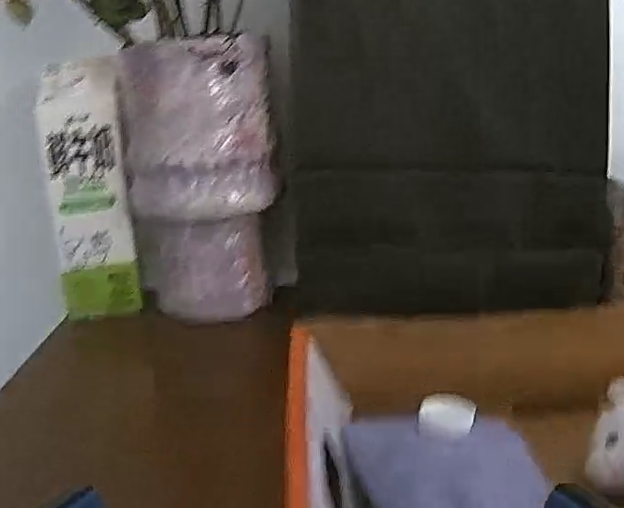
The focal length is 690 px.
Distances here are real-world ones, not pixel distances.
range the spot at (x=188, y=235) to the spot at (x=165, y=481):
246 mm
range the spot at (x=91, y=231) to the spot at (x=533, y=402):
399 mm
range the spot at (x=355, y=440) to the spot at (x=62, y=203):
367 mm
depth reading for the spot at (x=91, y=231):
596 mm
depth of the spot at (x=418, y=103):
529 mm
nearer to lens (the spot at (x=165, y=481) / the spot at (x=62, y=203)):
The spot at (x=165, y=481)
